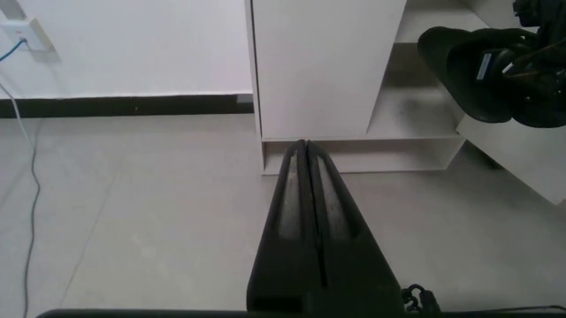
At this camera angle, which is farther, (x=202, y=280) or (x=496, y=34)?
(x=202, y=280)

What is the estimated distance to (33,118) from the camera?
740 millimetres

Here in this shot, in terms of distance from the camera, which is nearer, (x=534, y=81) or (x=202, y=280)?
(x=534, y=81)

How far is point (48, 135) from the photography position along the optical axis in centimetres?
70.7

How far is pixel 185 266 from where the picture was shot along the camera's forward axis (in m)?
0.516

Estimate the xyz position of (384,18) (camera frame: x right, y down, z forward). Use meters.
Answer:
(0.141, -0.194, 0.385)

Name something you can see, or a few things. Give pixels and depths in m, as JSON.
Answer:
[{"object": "floor", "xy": [133, 220], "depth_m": 0.573}]

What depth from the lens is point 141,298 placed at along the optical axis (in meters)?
0.481

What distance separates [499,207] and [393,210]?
0.750ft

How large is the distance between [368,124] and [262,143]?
0.203 meters

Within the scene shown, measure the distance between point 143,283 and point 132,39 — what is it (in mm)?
492

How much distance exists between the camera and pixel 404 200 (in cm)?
61.1

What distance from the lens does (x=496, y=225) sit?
57.4 cm

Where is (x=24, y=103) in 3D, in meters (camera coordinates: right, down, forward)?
(-0.632, -0.146, 0.709)

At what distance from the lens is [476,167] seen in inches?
26.15

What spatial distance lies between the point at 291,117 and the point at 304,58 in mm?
113

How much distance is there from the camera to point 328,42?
1.336ft
